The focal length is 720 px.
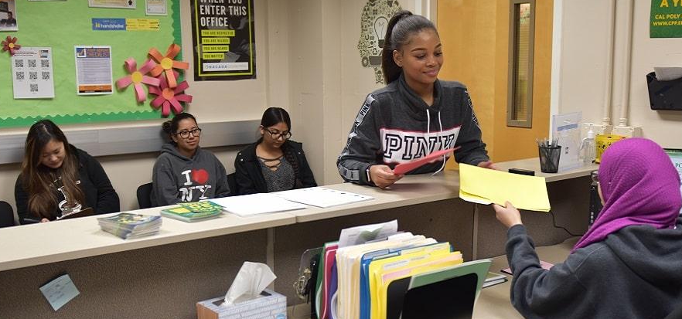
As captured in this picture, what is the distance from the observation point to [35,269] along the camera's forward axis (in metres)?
1.83

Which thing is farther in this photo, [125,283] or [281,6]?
[281,6]

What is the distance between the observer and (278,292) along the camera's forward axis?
2222 mm

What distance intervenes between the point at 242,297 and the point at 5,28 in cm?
266

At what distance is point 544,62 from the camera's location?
155 inches

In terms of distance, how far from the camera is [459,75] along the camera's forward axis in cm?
435

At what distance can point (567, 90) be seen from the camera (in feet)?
11.0

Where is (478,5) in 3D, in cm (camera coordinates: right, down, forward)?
(80, -90, 423)

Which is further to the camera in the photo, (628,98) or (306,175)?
(306,175)

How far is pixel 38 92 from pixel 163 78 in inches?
28.3

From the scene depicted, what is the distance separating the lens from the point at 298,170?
4.48 metres

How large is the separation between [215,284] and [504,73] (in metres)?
2.59

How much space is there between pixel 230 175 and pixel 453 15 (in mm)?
1675

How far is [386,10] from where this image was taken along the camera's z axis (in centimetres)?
424

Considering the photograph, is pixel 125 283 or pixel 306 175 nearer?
pixel 125 283

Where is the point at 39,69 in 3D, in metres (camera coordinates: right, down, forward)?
(-1.67, -0.50, 4.02)

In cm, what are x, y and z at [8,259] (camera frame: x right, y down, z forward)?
(-74, 23, 163)

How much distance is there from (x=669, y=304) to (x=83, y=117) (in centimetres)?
341

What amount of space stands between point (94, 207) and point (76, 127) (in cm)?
53

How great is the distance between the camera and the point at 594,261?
1.69 meters

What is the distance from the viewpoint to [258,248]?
2.17 m

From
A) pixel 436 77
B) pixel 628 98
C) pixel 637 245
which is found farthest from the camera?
pixel 628 98

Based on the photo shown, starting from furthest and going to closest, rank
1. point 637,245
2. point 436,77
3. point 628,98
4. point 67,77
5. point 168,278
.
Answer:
point 67,77 > point 628,98 > point 436,77 > point 168,278 > point 637,245
